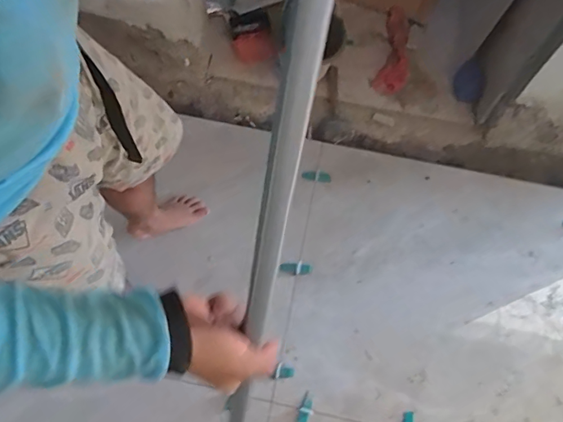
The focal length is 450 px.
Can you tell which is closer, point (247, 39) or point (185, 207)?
point (185, 207)

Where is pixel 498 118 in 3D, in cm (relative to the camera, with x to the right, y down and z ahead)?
(63.8, -27.2, 137.0)

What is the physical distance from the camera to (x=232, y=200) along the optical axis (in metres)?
1.56

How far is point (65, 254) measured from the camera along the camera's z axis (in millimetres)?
529

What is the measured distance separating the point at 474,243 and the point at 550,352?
33.2 centimetres

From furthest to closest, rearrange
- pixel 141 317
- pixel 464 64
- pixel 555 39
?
1. pixel 464 64
2. pixel 555 39
3. pixel 141 317

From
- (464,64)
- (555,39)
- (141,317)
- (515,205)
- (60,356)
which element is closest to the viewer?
(60,356)

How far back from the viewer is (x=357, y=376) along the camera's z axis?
1118 millimetres

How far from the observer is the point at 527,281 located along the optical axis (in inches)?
49.26

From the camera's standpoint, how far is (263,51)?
1537mm

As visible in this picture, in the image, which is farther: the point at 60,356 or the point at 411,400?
the point at 411,400

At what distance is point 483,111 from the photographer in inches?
56.68

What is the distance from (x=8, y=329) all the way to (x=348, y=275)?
1.02 metres

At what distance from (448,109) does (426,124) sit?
0.11m

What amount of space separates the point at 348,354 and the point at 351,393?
97mm

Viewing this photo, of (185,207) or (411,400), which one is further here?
(185,207)

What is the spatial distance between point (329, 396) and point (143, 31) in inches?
44.10

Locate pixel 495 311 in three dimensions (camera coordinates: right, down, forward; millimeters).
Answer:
(563, 267, 1207)

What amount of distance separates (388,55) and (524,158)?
0.55 meters

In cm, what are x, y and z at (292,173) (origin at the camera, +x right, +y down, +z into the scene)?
(0.7, -2.5, 30.0)

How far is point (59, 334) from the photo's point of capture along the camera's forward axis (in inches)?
12.54

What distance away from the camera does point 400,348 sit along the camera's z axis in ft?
3.84

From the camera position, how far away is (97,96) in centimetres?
58.5
